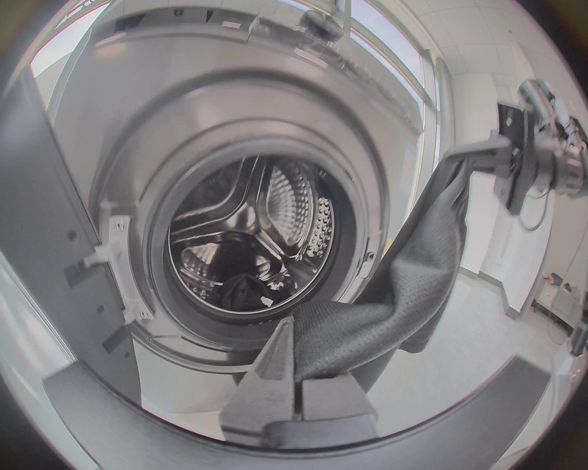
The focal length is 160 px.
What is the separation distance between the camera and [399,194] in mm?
276

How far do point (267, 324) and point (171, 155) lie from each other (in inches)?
12.58

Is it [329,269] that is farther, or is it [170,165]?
[329,269]

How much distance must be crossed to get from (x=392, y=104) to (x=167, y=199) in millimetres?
341

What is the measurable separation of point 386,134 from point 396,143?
3.5 cm

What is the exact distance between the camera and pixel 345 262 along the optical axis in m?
0.29

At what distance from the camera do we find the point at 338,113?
0.17 metres

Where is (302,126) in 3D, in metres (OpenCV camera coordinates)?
(0.010, -0.125, 0.162)

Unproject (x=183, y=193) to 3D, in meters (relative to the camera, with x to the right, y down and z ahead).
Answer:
(-0.103, -0.038, 0.127)

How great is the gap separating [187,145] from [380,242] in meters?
0.34

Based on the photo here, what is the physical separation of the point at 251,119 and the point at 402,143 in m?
0.27

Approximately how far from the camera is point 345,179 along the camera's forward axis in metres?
0.20

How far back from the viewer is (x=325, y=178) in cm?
21.8

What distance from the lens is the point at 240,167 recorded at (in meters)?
0.41

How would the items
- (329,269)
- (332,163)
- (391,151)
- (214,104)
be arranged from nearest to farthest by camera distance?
(214,104)
(332,163)
(391,151)
(329,269)

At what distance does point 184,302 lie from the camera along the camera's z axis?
0.625ft

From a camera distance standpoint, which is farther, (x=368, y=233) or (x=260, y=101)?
(x=368, y=233)

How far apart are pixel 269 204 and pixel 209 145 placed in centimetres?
35.6

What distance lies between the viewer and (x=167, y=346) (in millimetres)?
162

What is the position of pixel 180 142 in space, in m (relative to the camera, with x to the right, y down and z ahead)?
(-0.105, -0.085, 0.114)

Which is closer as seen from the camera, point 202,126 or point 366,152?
point 202,126

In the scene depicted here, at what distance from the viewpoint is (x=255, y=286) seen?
395mm

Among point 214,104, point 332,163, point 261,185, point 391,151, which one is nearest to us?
point 214,104
